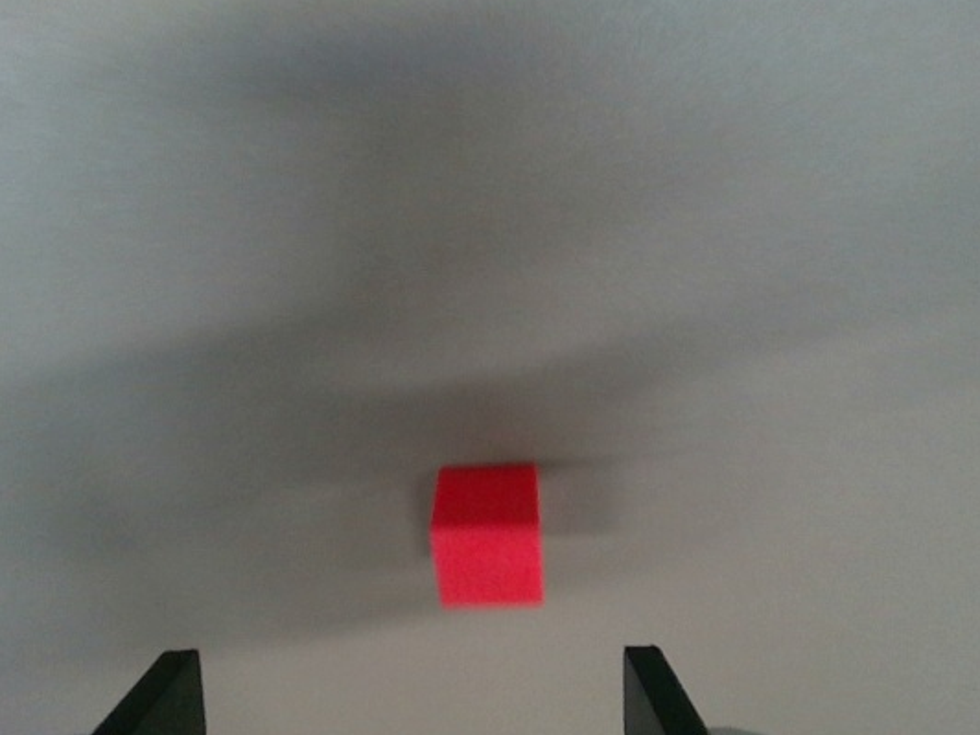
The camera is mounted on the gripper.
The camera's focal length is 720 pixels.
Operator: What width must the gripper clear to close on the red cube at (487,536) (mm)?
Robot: 36 mm.
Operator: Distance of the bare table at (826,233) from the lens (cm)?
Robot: 21.3 cm.
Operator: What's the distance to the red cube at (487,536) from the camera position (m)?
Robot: 0.234 m.
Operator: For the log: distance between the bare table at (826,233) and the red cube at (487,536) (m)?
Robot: 0.141 m.
